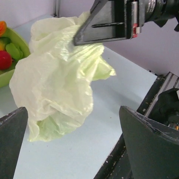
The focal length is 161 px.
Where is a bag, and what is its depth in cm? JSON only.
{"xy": [57, 82], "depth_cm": 23.2}
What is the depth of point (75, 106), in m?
0.226
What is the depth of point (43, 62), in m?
0.225
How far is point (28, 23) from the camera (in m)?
0.853
